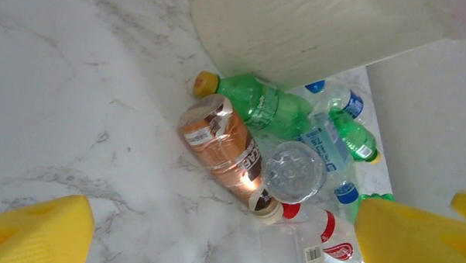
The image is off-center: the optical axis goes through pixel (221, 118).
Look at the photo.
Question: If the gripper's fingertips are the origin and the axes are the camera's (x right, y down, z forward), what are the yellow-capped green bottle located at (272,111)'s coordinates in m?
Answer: (0.060, -0.038, 0.263)

